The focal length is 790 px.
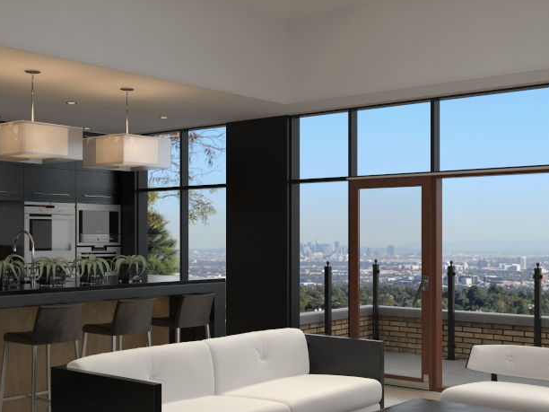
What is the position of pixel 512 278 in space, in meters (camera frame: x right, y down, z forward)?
(2.65, 0.81, 8.82)

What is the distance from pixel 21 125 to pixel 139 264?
1.50m

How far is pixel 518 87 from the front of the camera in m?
6.91

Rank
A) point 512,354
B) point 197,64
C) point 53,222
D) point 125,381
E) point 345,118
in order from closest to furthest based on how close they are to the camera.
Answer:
point 125,381
point 512,354
point 197,64
point 345,118
point 53,222

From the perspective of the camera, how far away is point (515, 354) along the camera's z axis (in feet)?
18.1

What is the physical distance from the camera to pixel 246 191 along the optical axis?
8798 mm

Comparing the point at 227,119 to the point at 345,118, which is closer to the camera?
the point at 345,118

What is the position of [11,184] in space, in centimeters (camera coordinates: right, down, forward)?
(-296, -24, 891)

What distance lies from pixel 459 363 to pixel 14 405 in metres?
5.02

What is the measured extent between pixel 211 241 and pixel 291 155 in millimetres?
1545

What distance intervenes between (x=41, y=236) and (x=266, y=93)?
340cm

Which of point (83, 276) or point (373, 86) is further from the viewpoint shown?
point (373, 86)

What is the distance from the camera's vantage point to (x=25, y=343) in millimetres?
5524

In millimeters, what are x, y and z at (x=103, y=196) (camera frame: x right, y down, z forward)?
(-2140, -121, 9912)

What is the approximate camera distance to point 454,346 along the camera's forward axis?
9222 mm

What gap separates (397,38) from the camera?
7.04 metres

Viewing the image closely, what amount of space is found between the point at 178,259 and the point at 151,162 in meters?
2.98

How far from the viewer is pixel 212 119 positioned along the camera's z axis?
28.9 ft

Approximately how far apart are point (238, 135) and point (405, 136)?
2.09 m

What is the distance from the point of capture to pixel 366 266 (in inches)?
307

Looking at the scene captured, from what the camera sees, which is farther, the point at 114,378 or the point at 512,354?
the point at 512,354

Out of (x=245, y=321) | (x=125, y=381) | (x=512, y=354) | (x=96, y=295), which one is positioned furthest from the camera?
(x=245, y=321)

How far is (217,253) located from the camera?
9.19 meters
